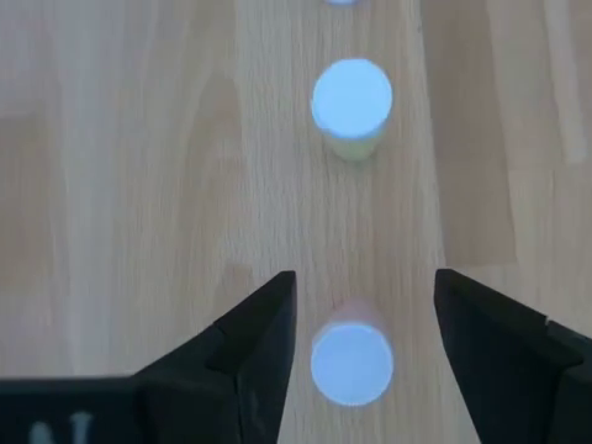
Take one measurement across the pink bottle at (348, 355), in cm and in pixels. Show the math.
Actual size ≈ 2.6 cm
Edges: (311, 355), (392, 355)
Apparent size = 392 − 311 = 81 px
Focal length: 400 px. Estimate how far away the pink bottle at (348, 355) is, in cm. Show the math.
Depth = focal length × actual size ÷ apparent size = 400 × 2.6 ÷ 81 = 12.8 cm
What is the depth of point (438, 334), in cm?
18.5
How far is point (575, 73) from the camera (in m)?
0.232
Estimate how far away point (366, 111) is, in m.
0.132
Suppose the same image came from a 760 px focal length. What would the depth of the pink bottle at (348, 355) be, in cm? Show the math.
Depth = focal length × actual size ÷ apparent size = 760 × 2.6 ÷ 81 = 24.4 cm
